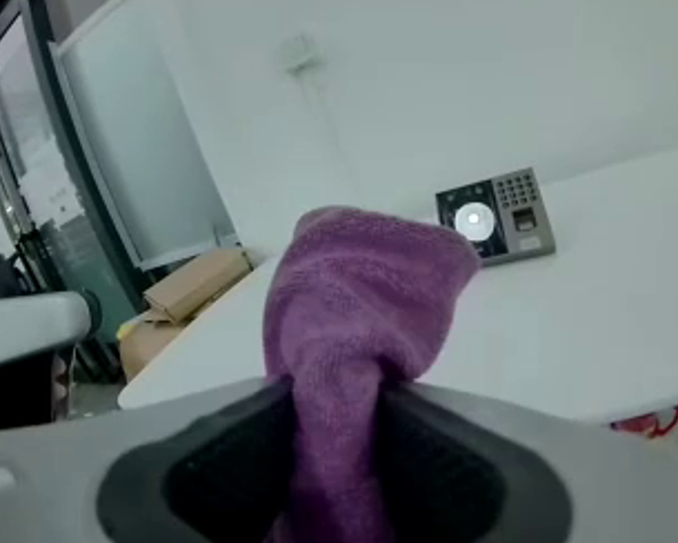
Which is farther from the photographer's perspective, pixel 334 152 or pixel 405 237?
pixel 334 152

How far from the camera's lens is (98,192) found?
1391 millimetres

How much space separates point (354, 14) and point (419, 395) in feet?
2.84

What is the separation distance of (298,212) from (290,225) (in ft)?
0.16

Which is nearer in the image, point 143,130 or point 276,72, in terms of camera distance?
point 276,72

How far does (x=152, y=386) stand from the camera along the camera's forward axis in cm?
51.5

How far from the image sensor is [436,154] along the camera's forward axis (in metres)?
0.78

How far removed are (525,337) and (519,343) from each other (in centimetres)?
1.2

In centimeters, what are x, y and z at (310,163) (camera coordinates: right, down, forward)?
(-7.7, -28.7, 85.9)

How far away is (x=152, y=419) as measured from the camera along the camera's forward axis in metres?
0.07

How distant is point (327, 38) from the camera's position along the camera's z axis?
2.315 ft

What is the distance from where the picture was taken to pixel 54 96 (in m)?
1.17

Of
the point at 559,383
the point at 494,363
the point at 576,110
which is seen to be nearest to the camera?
the point at 559,383

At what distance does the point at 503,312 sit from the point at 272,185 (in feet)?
2.35

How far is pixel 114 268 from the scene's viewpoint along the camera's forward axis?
150.5 cm

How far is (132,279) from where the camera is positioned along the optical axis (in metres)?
1.53

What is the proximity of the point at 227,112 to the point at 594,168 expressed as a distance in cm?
99.6

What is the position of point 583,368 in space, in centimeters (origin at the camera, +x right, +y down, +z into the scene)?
(20.8, 8.9, 25.3)

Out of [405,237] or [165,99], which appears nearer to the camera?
[405,237]

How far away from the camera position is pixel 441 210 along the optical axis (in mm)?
505

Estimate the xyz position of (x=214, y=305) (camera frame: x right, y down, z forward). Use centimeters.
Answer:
(-29.3, 8.6, 77.0)

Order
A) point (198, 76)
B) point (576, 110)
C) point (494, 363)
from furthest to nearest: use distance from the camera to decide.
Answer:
1. point (198, 76)
2. point (576, 110)
3. point (494, 363)

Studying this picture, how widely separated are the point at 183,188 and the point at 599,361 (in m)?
1.48
